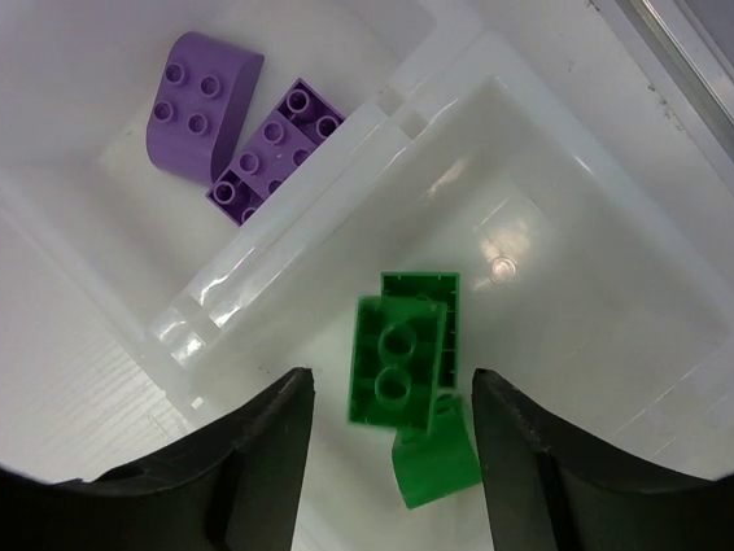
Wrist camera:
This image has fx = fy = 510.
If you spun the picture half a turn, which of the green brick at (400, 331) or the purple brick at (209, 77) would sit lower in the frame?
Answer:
the purple brick
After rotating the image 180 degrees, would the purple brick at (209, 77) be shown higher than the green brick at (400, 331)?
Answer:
no
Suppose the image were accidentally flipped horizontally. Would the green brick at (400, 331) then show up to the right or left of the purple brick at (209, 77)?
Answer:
left
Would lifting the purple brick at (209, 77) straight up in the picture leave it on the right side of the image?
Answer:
no
